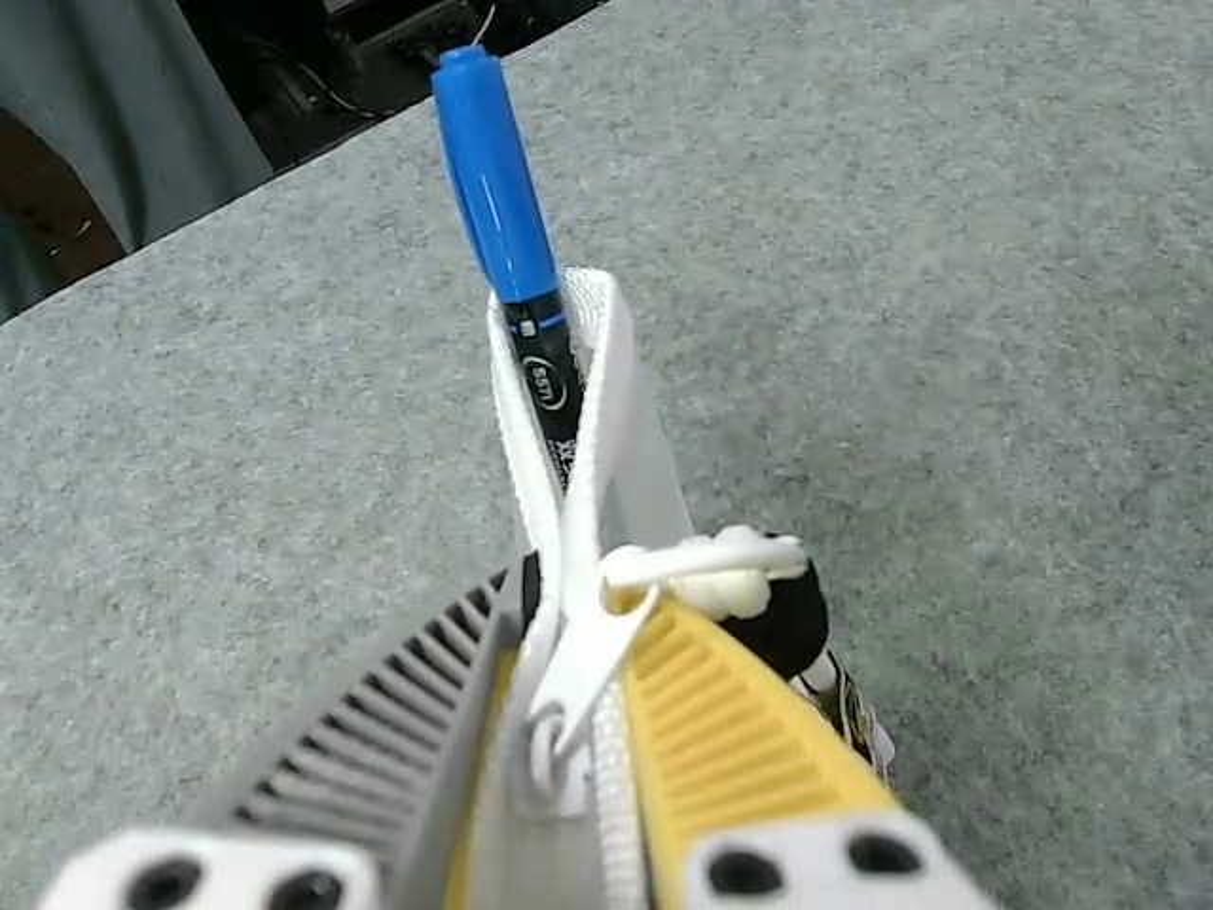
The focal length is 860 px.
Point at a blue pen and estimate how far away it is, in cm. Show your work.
Pixel: (482, 143)
Edge pixels: (486, 275), (552, 257)
Apparent size = sqrt((552 - 486)^2 + (275 - 257)^2) = 68 px
Real size ≈ 1.1 cm
Distance from the camera = focal length * real size / apparent size = 860 * 1.1 / 68 = 13.9 cm
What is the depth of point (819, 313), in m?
0.390
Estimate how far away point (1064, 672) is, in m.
0.303
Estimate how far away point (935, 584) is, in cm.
32.4
